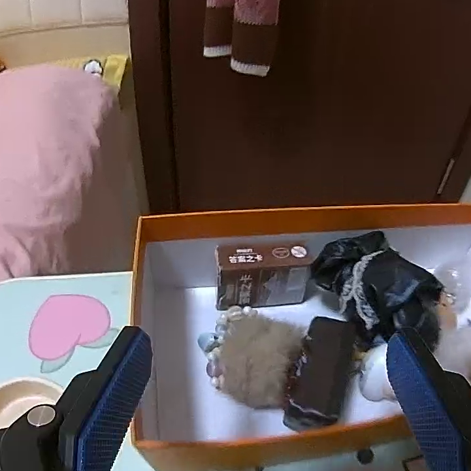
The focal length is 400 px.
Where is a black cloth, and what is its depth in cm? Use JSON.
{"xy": [401, 292], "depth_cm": 19.2}
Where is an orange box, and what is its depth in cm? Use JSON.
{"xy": [187, 427], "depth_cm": 20.0}
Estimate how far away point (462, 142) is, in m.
0.87
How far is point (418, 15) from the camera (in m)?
0.66
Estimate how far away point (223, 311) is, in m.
0.26
